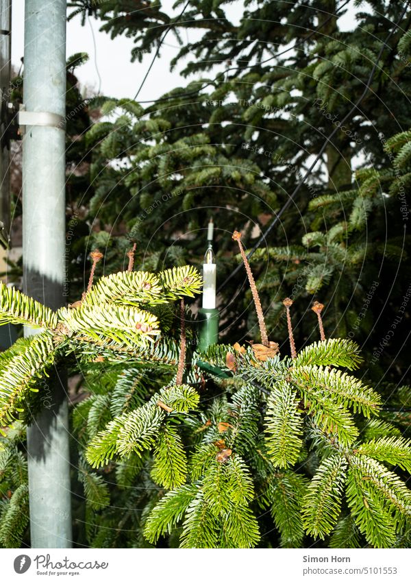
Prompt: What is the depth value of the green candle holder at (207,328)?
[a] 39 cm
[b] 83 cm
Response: b

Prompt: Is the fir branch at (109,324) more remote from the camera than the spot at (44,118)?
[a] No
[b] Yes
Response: a

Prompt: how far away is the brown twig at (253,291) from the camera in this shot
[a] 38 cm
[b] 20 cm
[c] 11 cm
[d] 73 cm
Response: d

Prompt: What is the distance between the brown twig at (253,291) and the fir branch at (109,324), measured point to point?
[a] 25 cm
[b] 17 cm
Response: b

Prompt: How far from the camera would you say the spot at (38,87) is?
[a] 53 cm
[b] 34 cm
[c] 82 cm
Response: c

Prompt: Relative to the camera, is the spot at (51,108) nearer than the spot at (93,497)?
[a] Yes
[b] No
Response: a

